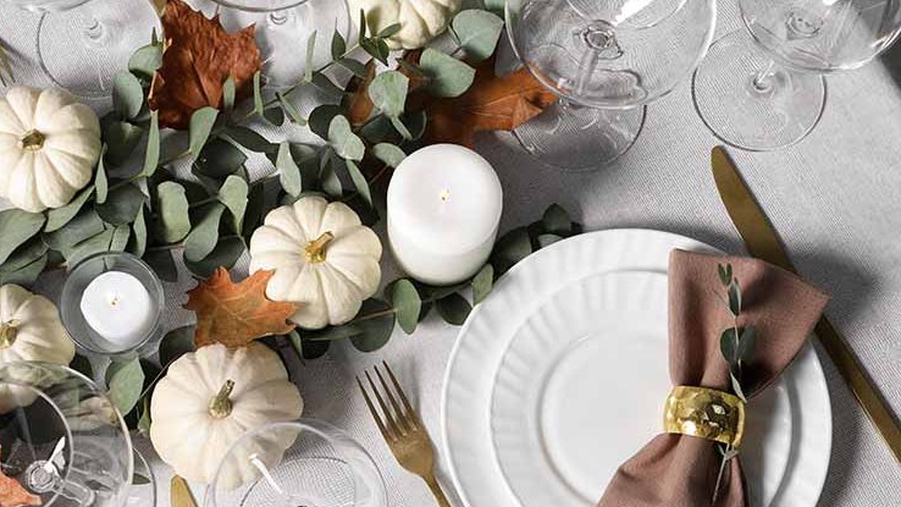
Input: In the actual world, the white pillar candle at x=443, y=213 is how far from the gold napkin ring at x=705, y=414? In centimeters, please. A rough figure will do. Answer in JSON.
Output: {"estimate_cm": 20}
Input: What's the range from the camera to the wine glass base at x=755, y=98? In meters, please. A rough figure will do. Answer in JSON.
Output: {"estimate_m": 1.18}
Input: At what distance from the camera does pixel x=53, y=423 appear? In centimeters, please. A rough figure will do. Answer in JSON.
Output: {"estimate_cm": 100}
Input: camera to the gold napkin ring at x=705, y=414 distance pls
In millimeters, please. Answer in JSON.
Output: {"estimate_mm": 1048}
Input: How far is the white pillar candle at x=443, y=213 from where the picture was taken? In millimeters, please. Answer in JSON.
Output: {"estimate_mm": 1062}
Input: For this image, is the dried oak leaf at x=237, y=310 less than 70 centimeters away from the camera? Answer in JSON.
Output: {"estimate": false}
